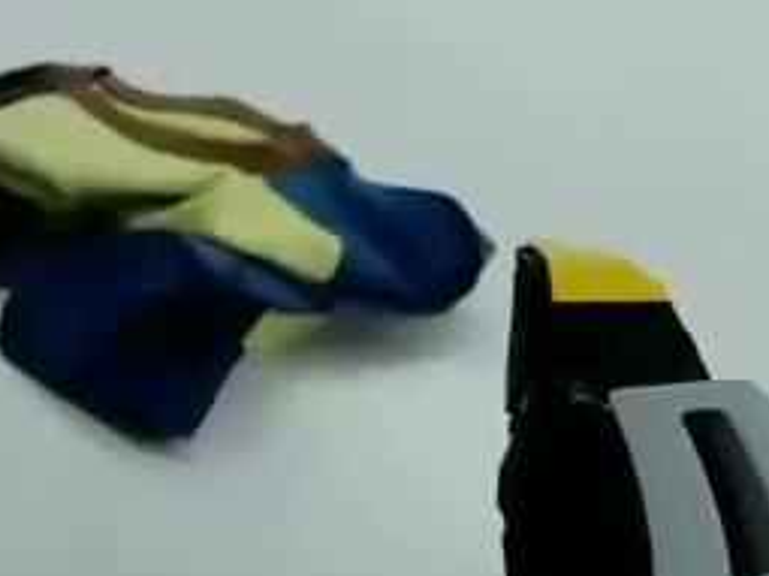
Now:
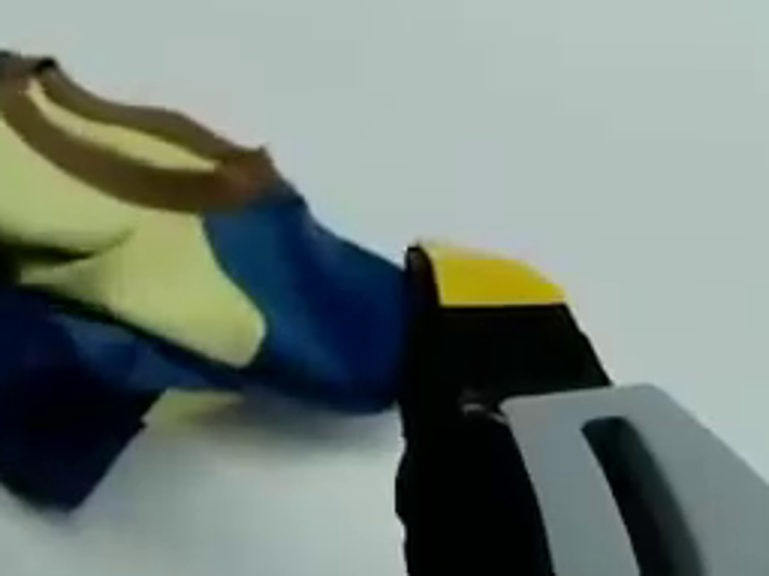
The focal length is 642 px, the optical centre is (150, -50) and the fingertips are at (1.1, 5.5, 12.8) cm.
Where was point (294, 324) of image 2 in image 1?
[363, 247]
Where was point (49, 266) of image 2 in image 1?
[155, 214]
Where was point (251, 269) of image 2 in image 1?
[317, 209]
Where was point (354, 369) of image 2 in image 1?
[418, 278]
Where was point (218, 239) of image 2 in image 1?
[282, 190]
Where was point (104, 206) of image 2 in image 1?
[188, 168]
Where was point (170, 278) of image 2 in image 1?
[258, 213]
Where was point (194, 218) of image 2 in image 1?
[259, 177]
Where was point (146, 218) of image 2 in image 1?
[226, 173]
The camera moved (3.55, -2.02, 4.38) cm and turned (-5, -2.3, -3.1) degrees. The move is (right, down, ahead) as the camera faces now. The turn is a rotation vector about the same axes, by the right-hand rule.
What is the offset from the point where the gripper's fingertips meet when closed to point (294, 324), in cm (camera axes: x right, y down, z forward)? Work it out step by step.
In image 1: (363, 247)
Lens distortion: too large to triangulate
Estimated depth ≈ 16.9 cm
Right of the camera ≈ 4.4 cm
Down from the camera ≈ 11.4 cm
From the fingertips = (right, down, depth) - fingertips = (4.4, 11.4, 16.9) - (1.1, 5.5, 12.8) = (3.3, 5.9, 4.1) cm
Between the fingers? no
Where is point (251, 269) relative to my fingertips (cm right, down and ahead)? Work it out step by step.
In image 1: (317, 209)
Lens distortion: noticeable, but triangulation still works here
With the camera's turn undone = (317, 209) rotated by (5, 2.3, 3.1) degrees = (327, 157)
Parallax in y = 157 - 269 = -112 px
Pixels from centre = 157 - (-50) = 207 px
Depth = (focal length × move down - pixels from centre × move ahead) / parallax = (642 × (-2.02) - 207 × 4.38) / (-112) = (-1296.84 - 906.66) / (-112) = -2203.5 / (-112) = 19.7 cm
Right of the camera ≈ 3.4 cm
Down from the camera ≈ 10.9 cm
From the fingertips = (right, down, depth) - fingertips = (3.4, 10.9, 19.7) - (1.1, 5.5, 12.8) = (2.3, 5.4, 6.9) cm
Between the fingers? no
